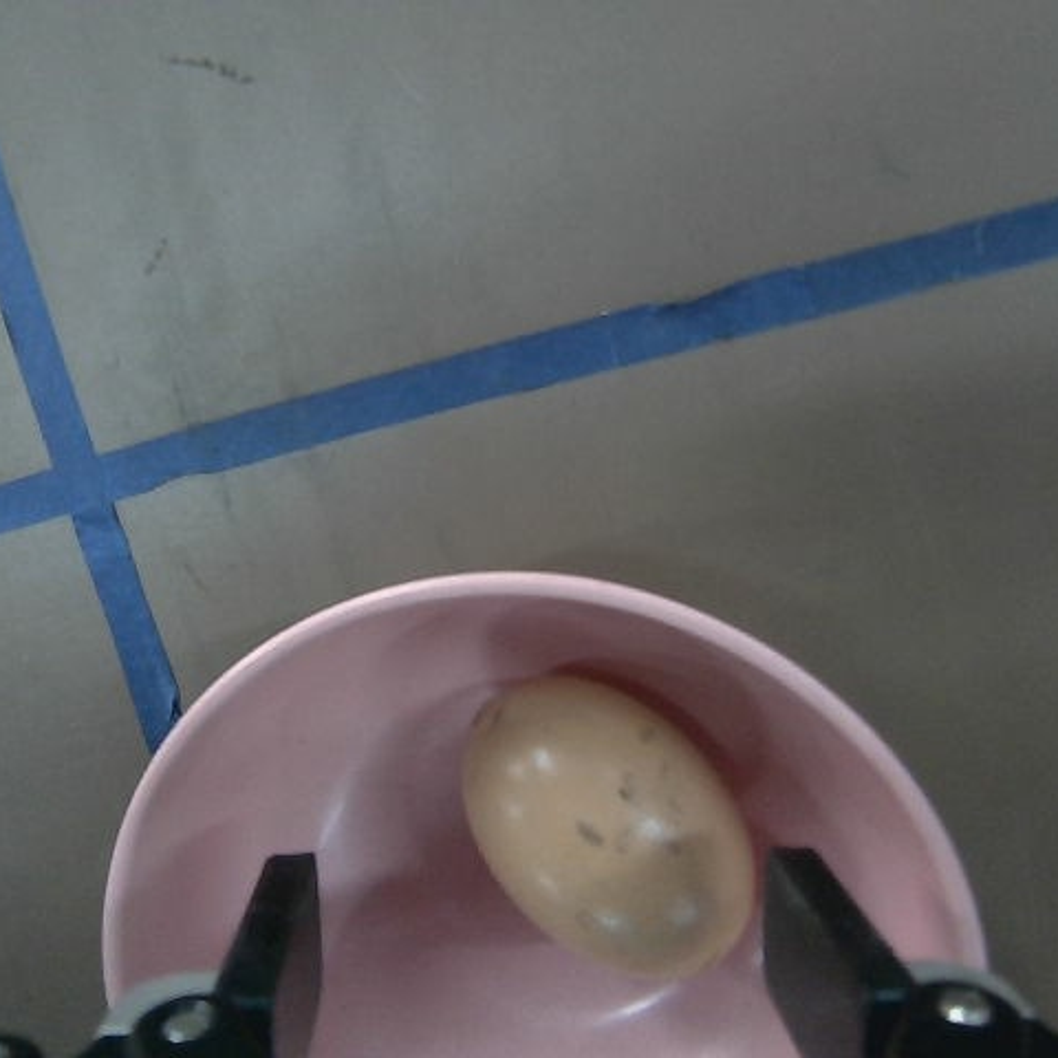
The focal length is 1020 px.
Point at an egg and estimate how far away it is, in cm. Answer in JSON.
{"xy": [607, 825], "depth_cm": 16.9}
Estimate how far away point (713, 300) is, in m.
0.186
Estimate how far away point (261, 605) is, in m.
0.210
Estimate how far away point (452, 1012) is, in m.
0.205
